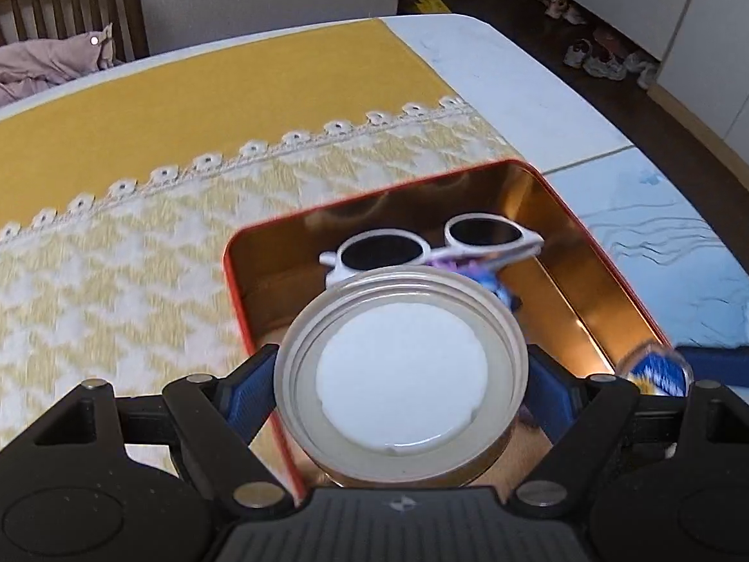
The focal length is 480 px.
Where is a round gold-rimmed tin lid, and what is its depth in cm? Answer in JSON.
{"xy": [468, 452], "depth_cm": 11.7}
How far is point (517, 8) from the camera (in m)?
2.281
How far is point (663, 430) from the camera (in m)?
0.086
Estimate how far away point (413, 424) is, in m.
0.125
